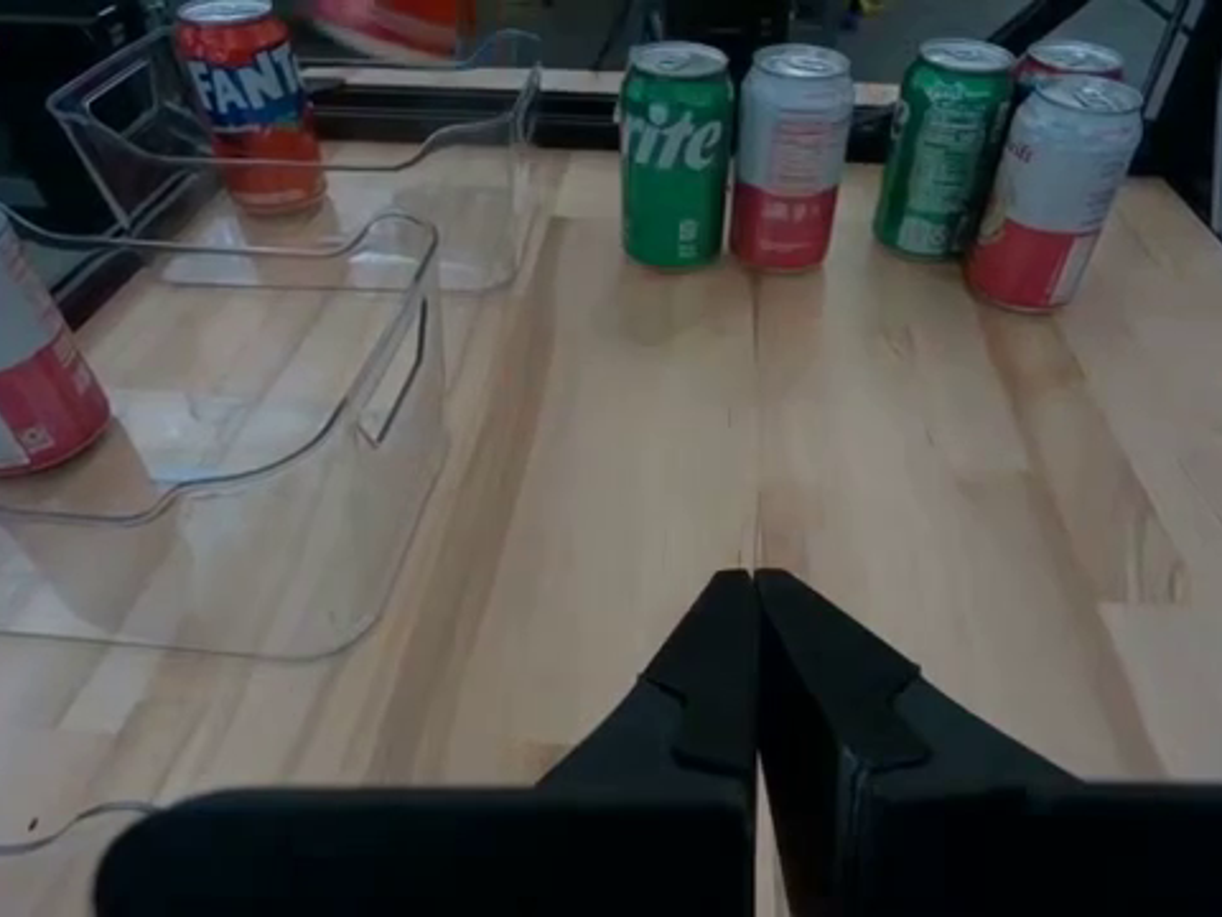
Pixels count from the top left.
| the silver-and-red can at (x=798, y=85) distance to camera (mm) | 446 |
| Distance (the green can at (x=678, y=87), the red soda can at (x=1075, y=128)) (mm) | 211 |
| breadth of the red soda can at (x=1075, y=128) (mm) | 64 |
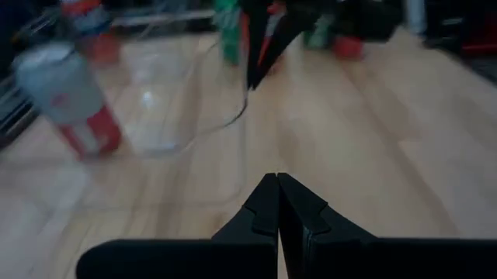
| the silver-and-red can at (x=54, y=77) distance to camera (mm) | 240 |
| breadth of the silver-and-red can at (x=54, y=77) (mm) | 67 |
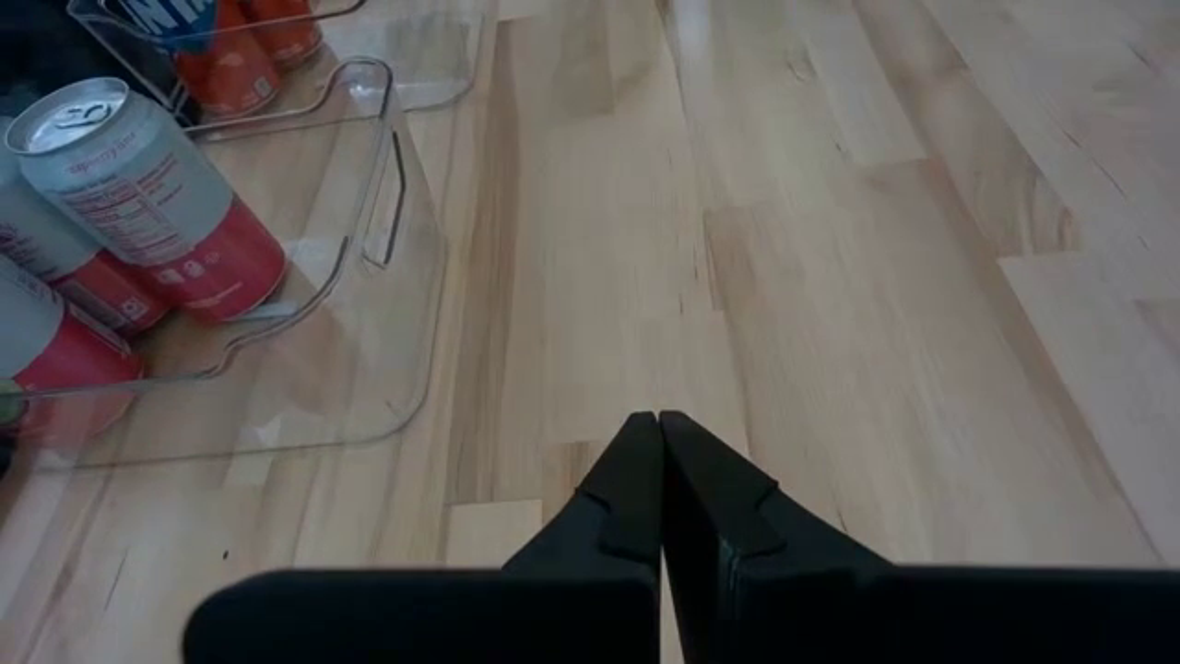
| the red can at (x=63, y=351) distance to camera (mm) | 284 |
